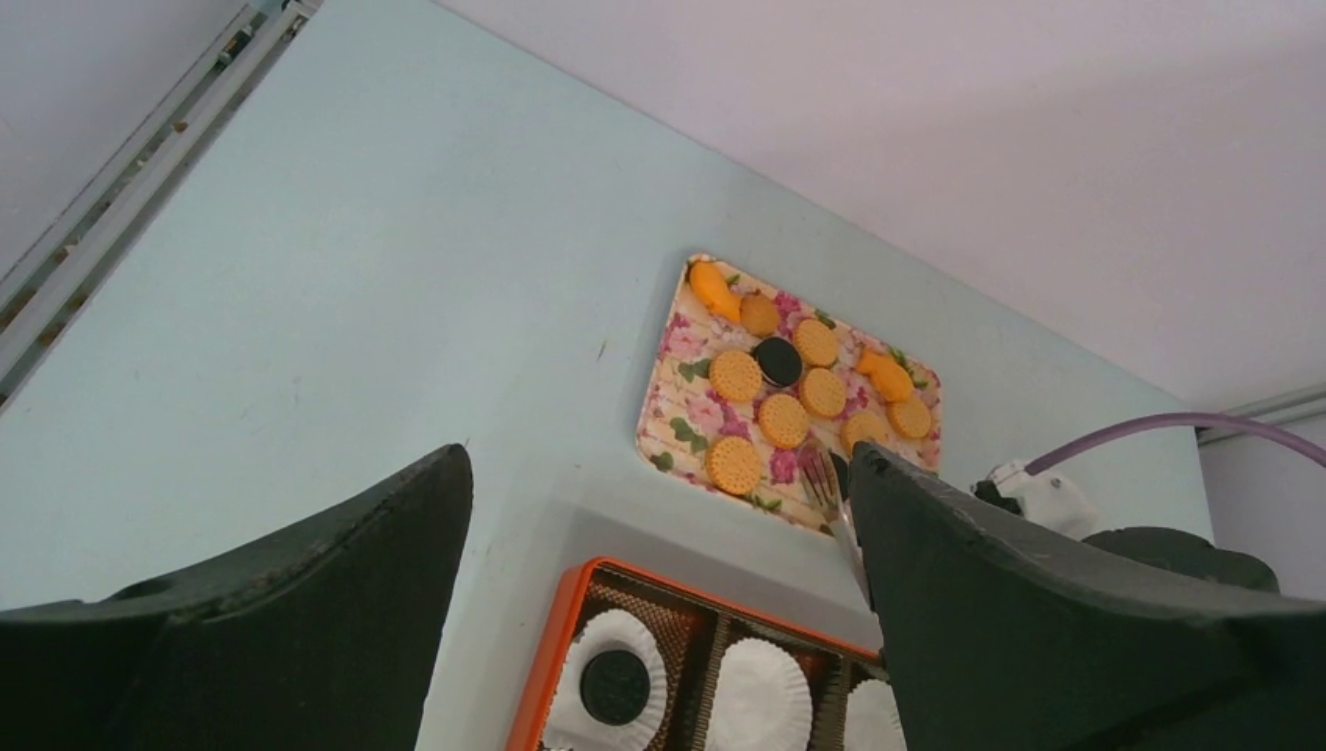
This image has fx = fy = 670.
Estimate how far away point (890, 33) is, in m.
0.54
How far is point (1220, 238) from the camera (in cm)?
64.3
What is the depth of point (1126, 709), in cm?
6.1
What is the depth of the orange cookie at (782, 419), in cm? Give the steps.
Real size ≈ 4.7 cm
Edges: (765, 403), (803, 440)
Size in the image = √((803 − 765)² + (440 − 403)²) = 53 px
Depth = focal length × real size ÷ size in the image = 670 × 4.7 ÷ 53 = 59.4 cm
